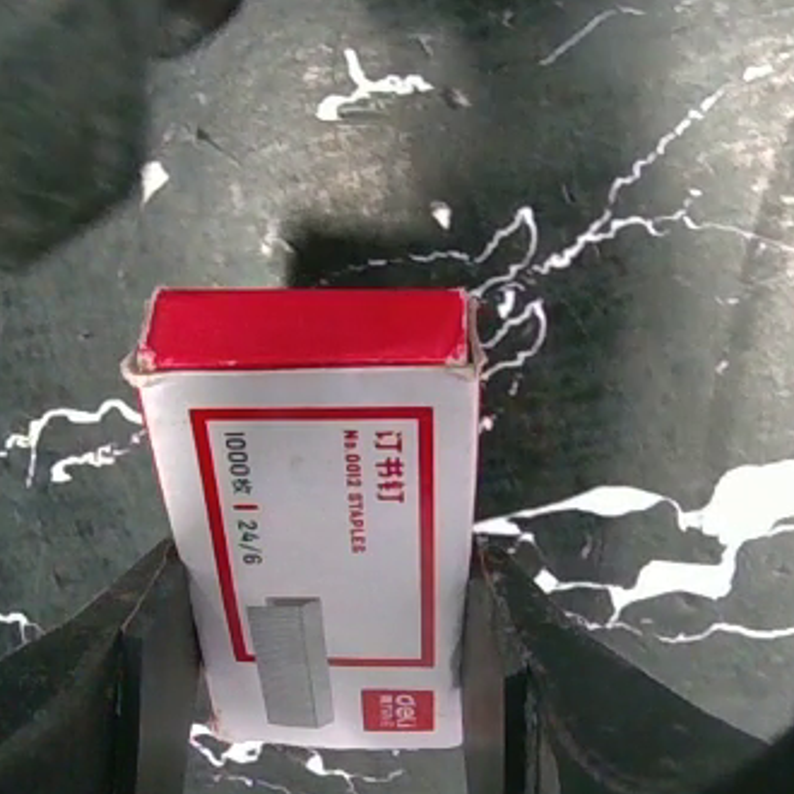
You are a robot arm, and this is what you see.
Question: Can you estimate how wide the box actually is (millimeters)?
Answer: 36 millimetres

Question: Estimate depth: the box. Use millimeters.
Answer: 111 millimetres

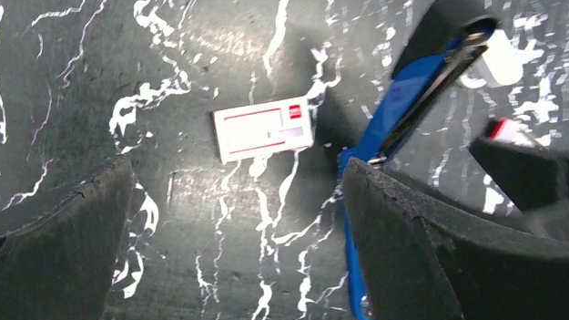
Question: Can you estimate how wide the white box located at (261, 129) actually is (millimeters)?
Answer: 36 millimetres

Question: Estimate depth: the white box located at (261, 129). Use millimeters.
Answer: 282 millimetres

